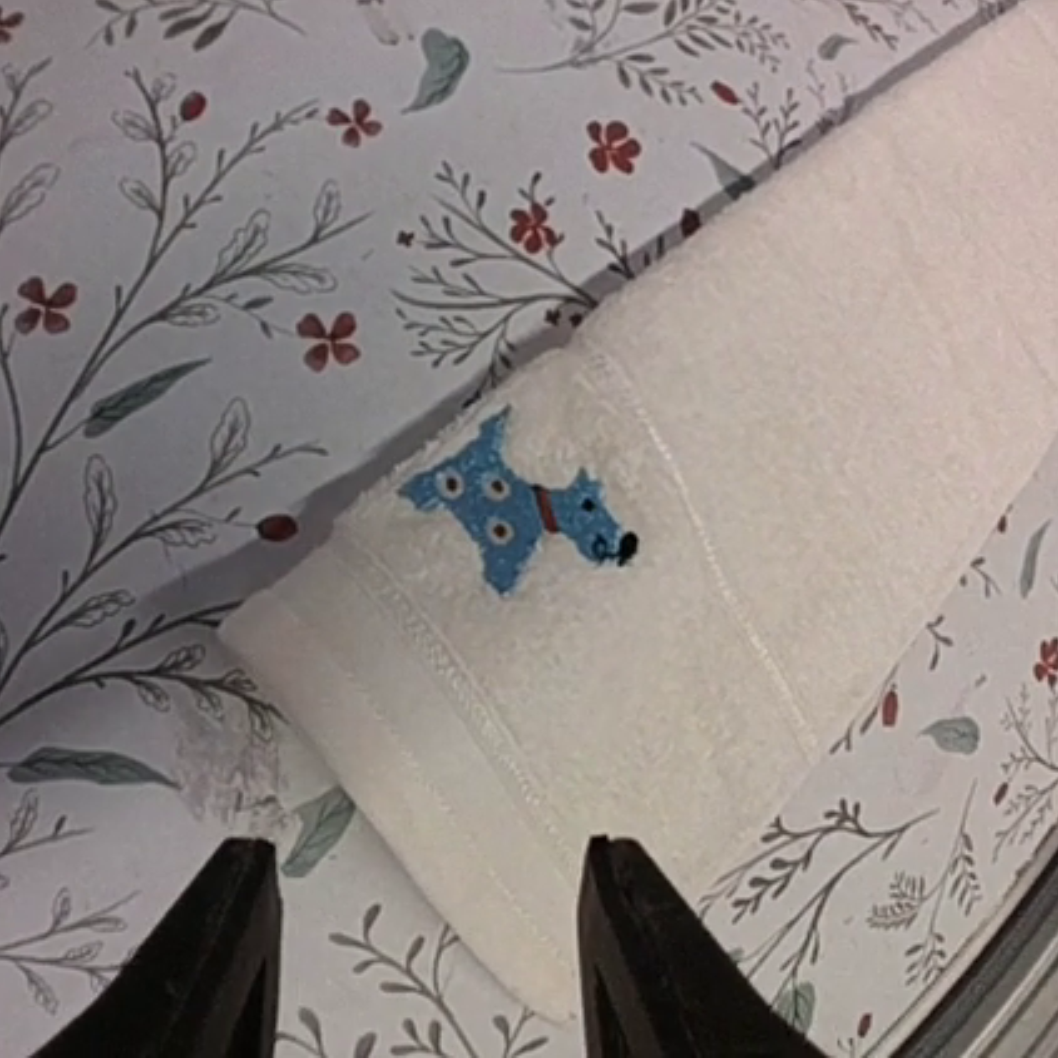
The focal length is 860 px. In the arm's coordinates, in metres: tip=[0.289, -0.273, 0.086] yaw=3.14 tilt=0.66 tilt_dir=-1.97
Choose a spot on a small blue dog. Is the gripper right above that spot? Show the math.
Small blue dog: pixel (505, 512)
Spot straight below the gripper: (327, 759)
Gap right in the image ≈ 0.039 m
Gap up in the image ≈ 0.050 m
Image right, in the arm's axes = (cos(yaw), sin(yaw)) = (cos(3.14), sin(3.14)) = (-1.000, 0.002)
Image up, in the arm's axes = (-sin(yaw), cos(yaw)) = (-0.002, -1.000)
Move = gap right · image right + gap up · image up = 0.039 · (-1.000, 0.002) + 0.050 · (-0.002, -1.000) = (-0.039, -0.050) m
Goal = tip + move = (0.289, -0.273) + (-0.039, -0.050) = (0.250, -0.323) m
Length of the move = √((-0.039)² + (-0.050)²) = 0.063 m
Lined up (within 0.02 m)? 0.063 ≥ 0.02, so no
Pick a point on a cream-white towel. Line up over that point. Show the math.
Cream-white towel: pixel (813, 407)
Spot straight below the gripper: (327, 759)
Gap right in the image ≈ 0.132 m
Gap up in the image ≈ 0.079 m
Image right, in the arm's axes = (cos(yaw), sin(yaw)) = (cos(3.14), sin(3.14)) = (-1.000, 0.002)
Image up, in the arm's axes = (-sin(yaw), cos(yaw)) = (-0.002, -1.000)
Move = gap right · image right + gap up · image up = 0.132 · (-1.000, 0.002) + 0.079 · (-0.002, -1.000) = (-0.132, -0.079) m
Goal = tip + move = (0.289, -0.273) + (-0.132, -0.079) = (0.157, -0.352) m
Length of the move = √((-0.132)² + (-0.079)²) = 0.154 m
Lined up before moving (within 0.02 m)? 0.154 ≥ 0.02, so no
